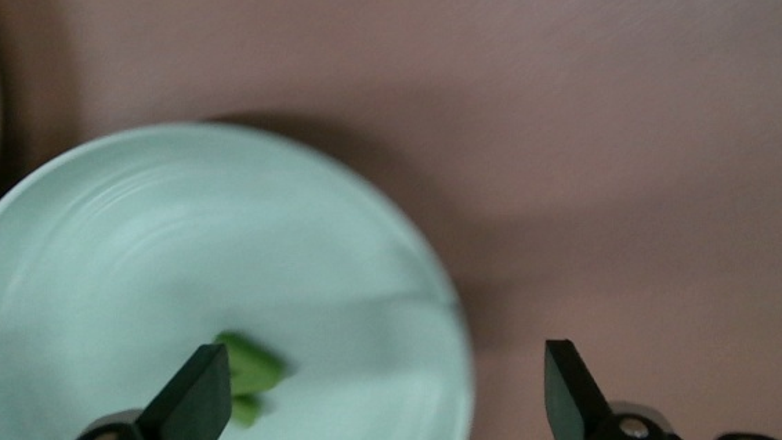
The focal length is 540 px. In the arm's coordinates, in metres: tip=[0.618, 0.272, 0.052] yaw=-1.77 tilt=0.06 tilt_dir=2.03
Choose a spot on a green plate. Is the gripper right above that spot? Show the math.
Green plate: pixel (160, 238)
Going straight down, the gripper lands at: (400, 286)
Offset right in the image ≈ -0.097 m
Offset up in the image ≈ 0.019 m
Image right, in the arm's axes = (cos(yaw), sin(yaw)) = (cos(-1.77), sin(-1.77)) = (-0.198, -0.980)
Image up, in the arm's axes = (-sin(yaw), cos(yaw)) = (0.980, -0.198)
Move = offset right × image right + offset up × image up = -0.097 × (-0.198, -0.980) + 0.019 × (0.980, -0.198) = (0.038, 0.091) m
Goal = tip + move = (0.618, 0.272) + (0.038, 0.091) = (0.656, 0.363) m
Distance to move = √(0.038² + 0.091²) = 0.099 m
Lined up (within 0.02 m)? 0.099 ≥ 0.02, so no
